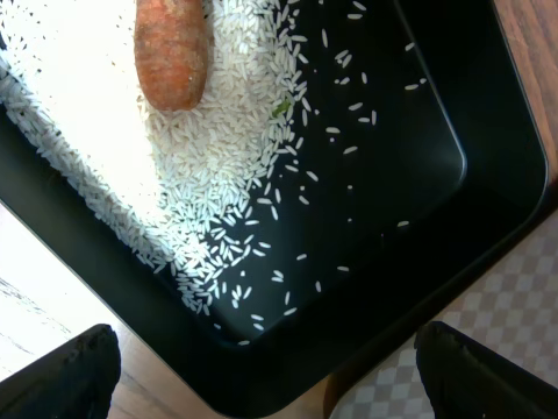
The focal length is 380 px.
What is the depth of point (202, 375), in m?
0.170
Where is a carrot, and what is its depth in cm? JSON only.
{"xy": [171, 41], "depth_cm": 13.0}
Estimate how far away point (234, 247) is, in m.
0.187
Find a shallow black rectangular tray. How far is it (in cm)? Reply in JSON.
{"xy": [463, 169], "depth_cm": 20.7}
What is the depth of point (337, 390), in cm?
22.9
